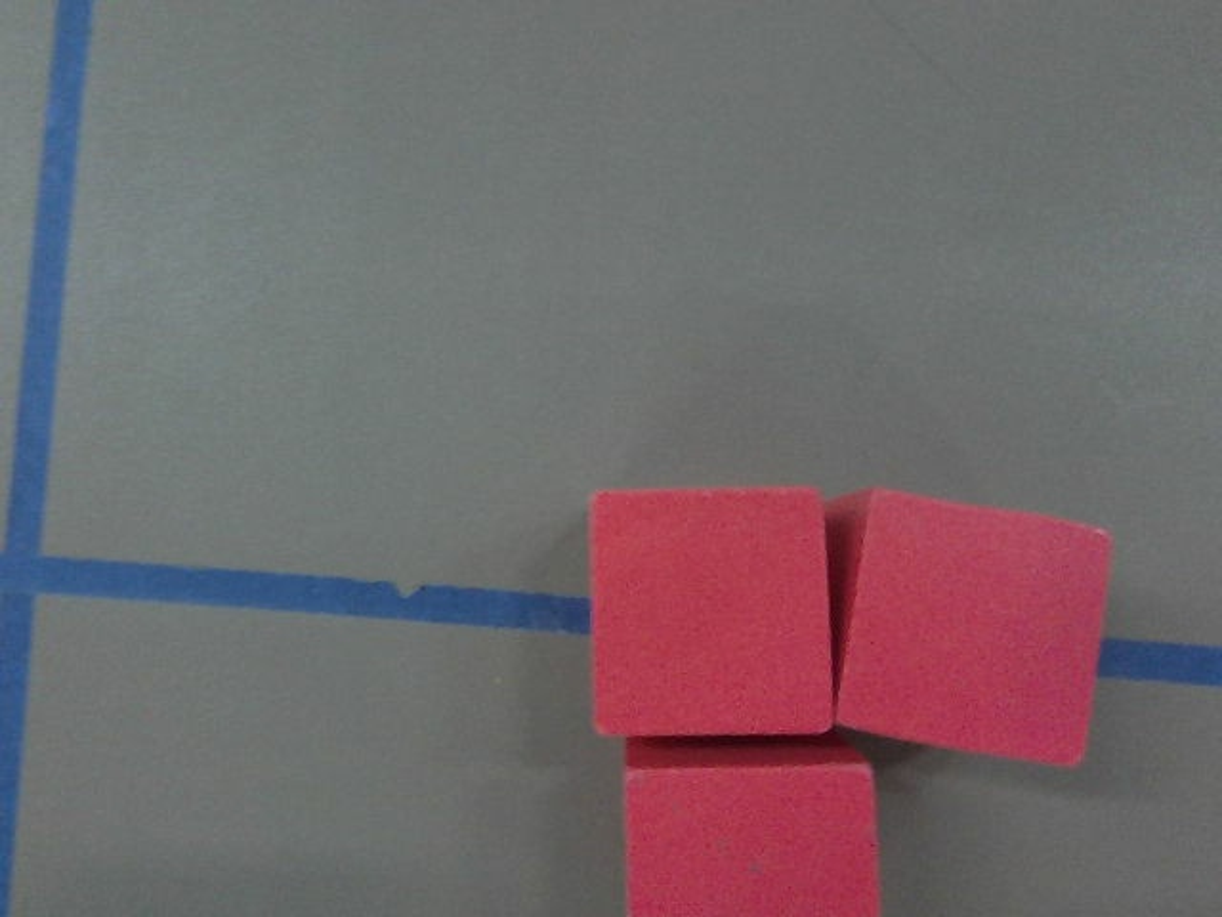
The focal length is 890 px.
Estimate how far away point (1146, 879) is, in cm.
22.4
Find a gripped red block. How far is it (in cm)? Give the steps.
Position in the image: (711, 621)
Edge pixels: (708, 490), (713, 735)
Size in the image = √((713 - 708)² + (735 - 490)²) = 245 px
Real size ≈ 5.0 cm
Depth = focal length × real size / size in the image = 890 × 5.0 / 245 = 18.2 cm
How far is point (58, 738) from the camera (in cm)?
23.2
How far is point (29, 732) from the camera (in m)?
0.232
